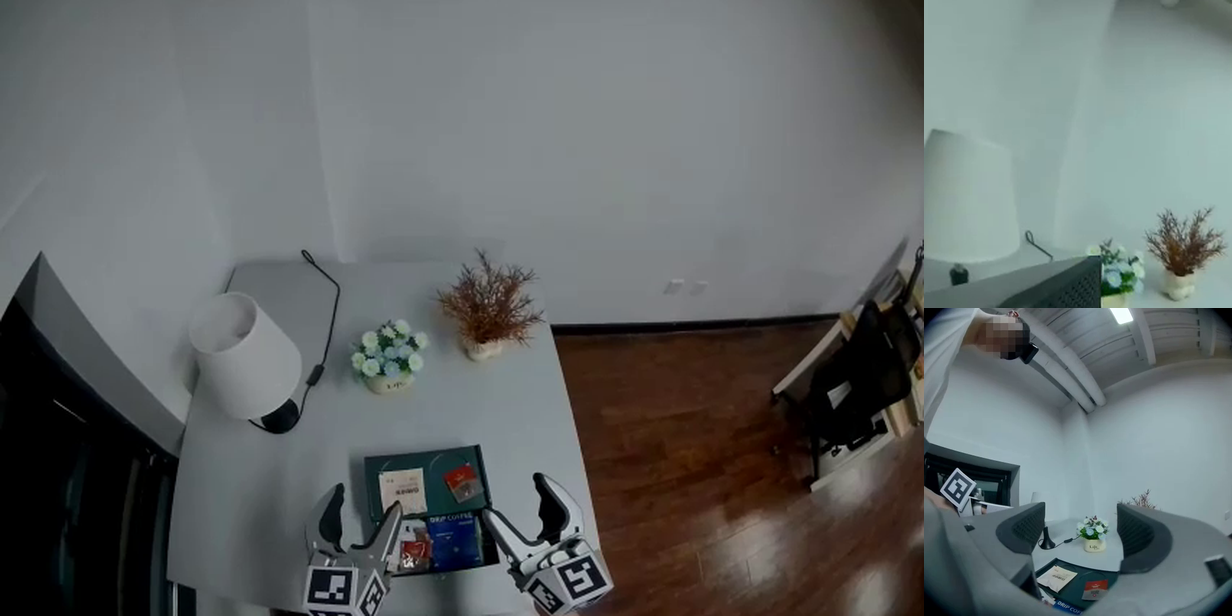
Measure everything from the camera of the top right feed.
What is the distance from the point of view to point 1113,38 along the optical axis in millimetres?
1146

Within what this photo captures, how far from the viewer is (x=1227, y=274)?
0.96 meters

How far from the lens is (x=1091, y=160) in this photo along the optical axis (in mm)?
1105

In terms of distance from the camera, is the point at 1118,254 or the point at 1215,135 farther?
the point at 1215,135

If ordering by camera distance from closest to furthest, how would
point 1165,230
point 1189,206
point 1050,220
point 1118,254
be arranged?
point 1118,254
point 1165,230
point 1050,220
point 1189,206

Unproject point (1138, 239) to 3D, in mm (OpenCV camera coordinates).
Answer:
(312, 495, 1052)

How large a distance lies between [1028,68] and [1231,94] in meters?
1.28

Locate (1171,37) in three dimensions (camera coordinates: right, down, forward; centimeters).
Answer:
(56.0, -81.2, 111.7)

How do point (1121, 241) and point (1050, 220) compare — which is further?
point (1121, 241)

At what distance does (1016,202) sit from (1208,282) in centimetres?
82.4

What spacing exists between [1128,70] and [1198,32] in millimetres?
648

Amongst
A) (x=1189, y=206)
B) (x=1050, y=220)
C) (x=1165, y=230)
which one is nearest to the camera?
(x=1165, y=230)

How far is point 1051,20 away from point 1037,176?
0.75 meters

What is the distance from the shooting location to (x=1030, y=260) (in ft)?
2.28

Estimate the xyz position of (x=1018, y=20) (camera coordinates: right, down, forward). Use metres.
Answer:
(-0.323, -0.608, 0.894)

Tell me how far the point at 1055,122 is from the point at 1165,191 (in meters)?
0.71

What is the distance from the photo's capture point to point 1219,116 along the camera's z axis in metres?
1.05

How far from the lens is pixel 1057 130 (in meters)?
0.90

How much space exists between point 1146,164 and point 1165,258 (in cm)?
65.7

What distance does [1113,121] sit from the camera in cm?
111.2

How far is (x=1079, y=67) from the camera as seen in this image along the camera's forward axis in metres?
0.92

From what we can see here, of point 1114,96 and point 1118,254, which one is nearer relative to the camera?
point 1118,254

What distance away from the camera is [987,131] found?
0.92 metres
